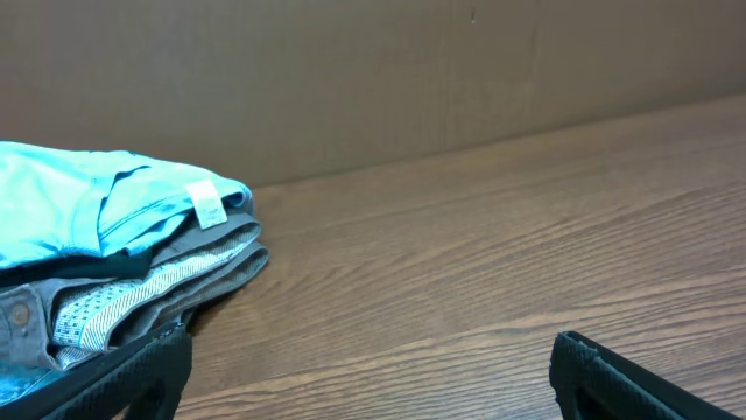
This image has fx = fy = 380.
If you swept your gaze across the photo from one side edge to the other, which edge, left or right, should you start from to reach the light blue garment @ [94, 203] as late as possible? Right
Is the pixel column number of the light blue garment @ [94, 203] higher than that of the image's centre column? No
